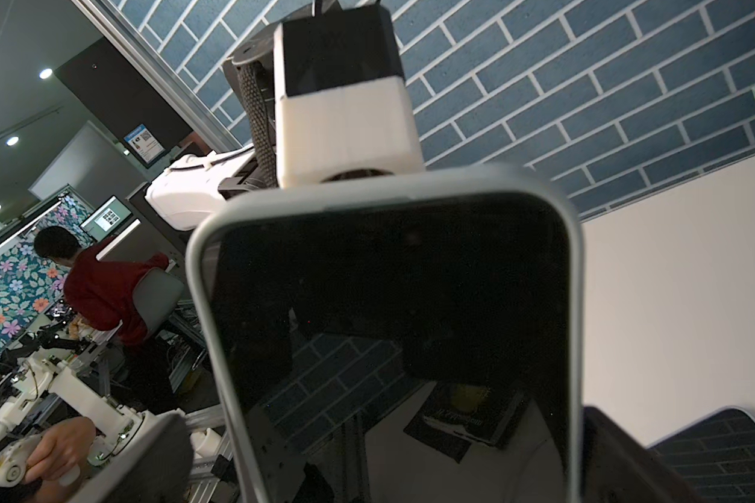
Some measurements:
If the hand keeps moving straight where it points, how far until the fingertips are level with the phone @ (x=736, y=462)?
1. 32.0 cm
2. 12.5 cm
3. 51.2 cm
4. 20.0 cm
2.
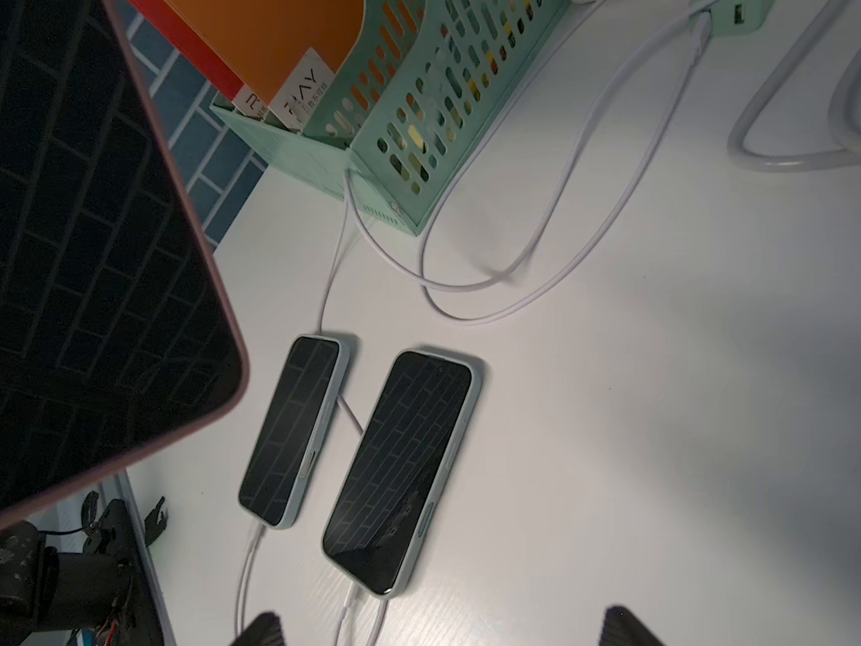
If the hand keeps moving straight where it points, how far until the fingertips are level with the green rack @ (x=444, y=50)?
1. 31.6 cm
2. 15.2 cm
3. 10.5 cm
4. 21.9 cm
1.
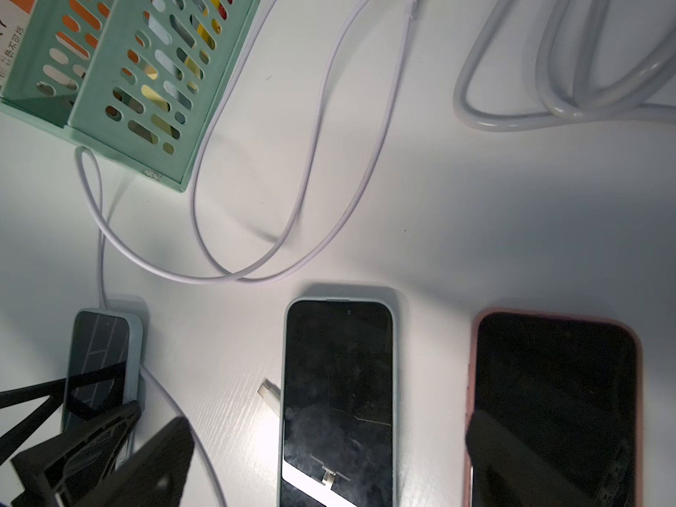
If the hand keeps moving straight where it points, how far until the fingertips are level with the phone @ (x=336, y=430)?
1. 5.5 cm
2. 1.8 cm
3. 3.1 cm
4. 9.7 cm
1.
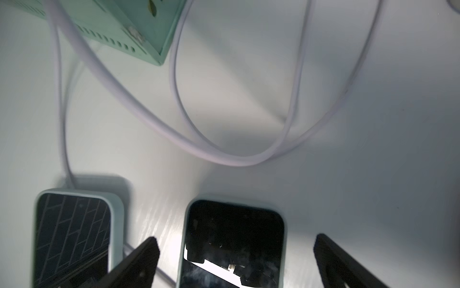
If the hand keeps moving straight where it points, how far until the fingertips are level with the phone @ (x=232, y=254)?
1.3 cm
